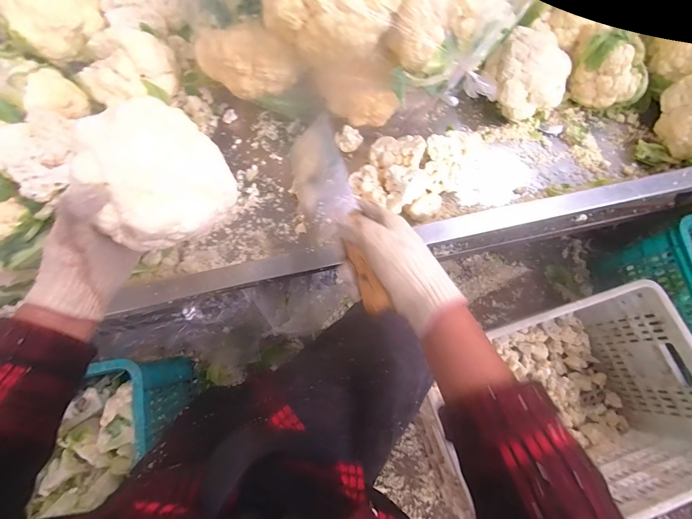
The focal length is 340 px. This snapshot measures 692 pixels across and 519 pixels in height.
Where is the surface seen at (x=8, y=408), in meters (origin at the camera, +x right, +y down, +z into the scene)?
(-0.300, 0.133, 0.305)

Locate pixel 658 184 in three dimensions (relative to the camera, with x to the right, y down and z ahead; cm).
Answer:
(49.3, -11.8, 54.0)

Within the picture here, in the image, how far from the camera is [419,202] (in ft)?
1.80

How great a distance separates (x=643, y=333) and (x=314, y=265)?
28.84 inches

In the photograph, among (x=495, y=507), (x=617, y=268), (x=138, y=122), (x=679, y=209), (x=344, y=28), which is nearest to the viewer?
(x=495, y=507)

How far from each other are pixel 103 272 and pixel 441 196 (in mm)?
489

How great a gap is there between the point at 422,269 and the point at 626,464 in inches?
31.11

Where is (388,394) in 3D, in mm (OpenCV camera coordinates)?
(52, 165, 419)

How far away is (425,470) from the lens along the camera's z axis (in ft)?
2.62

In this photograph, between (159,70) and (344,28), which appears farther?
(159,70)

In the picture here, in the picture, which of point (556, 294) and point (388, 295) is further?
point (556, 294)

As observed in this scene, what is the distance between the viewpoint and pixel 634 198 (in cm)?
52.4

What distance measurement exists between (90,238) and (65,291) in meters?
0.06

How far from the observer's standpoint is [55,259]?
33.1cm

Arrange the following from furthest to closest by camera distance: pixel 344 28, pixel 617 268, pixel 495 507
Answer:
pixel 617 268 > pixel 344 28 > pixel 495 507

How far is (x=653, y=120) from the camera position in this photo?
636 millimetres

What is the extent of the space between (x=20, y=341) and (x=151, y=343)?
444 mm

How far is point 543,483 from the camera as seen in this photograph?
0.24m

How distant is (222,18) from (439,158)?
14.73 inches

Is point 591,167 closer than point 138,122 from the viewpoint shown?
No

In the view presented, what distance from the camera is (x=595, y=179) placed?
60.8 cm

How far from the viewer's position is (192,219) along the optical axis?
0.39 metres

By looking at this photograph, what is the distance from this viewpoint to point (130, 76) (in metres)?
0.55
